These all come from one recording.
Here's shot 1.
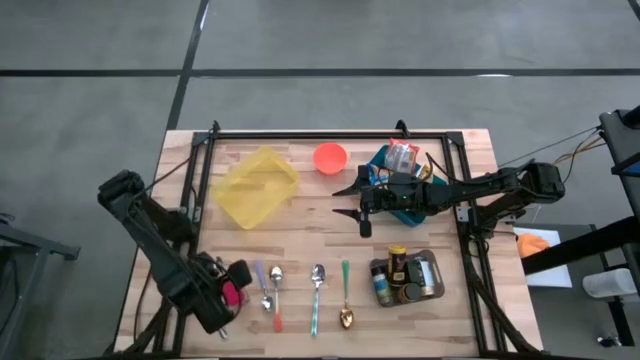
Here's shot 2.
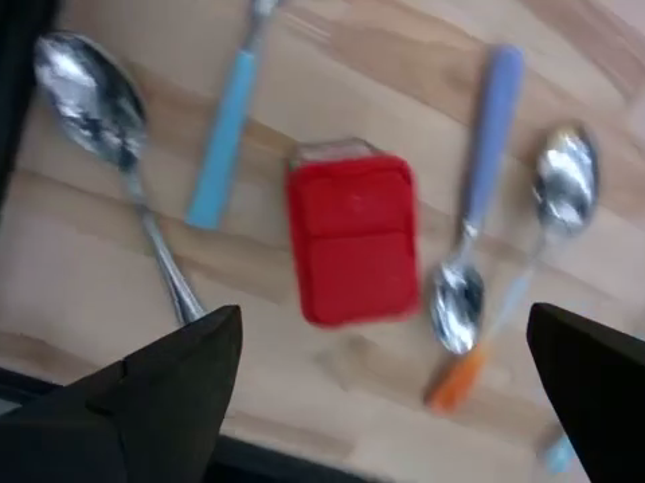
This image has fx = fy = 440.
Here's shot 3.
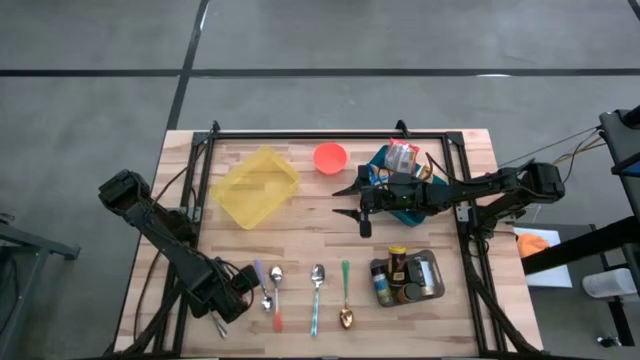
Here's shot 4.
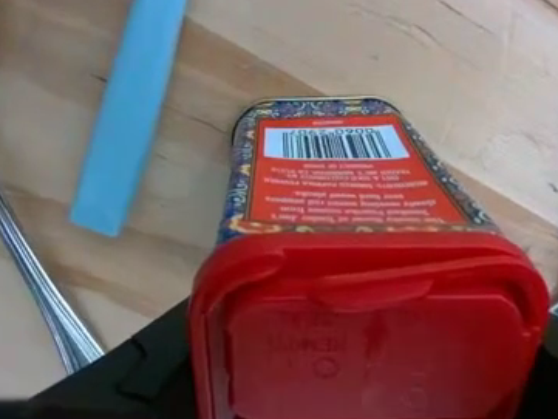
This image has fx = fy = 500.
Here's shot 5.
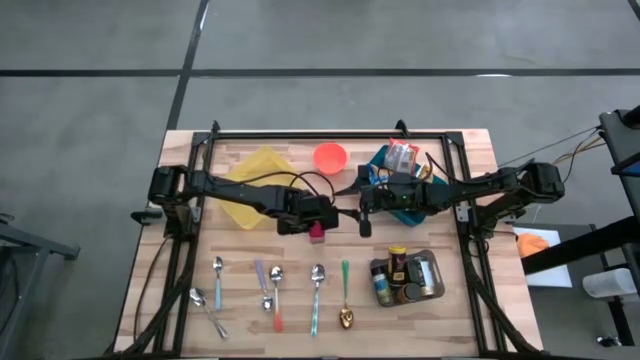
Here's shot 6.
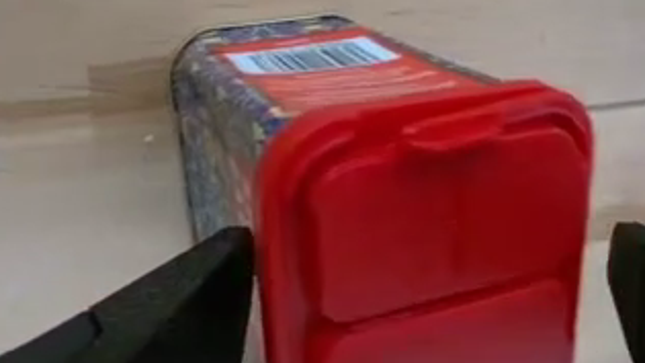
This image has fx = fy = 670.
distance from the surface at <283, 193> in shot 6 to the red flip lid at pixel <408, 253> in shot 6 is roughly 1.7 cm
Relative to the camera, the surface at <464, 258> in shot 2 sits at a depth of 25.0 cm.
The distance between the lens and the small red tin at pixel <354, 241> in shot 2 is 16.2 cm.
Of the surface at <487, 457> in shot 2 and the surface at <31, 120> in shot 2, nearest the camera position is the surface at <31, 120> in shot 2.
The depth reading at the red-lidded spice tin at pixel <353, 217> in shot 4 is 7.1 cm.
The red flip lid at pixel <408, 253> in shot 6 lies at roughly 8.1 cm from the camera.
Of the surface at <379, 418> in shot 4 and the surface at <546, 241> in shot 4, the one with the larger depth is the surface at <546, 241> in shot 4.
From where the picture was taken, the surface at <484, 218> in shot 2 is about 24.5 cm away.
